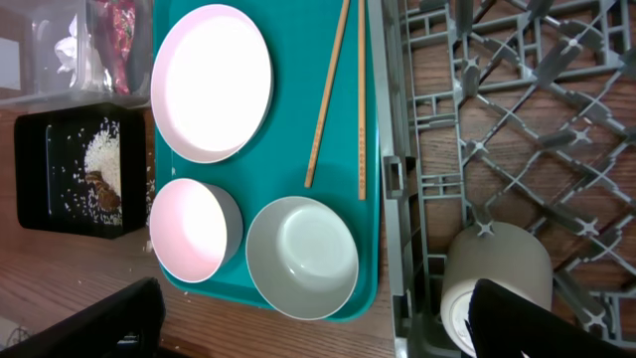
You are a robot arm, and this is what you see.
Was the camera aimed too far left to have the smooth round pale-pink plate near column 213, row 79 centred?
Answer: No.
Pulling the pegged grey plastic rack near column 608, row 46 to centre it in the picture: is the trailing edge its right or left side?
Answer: Right.
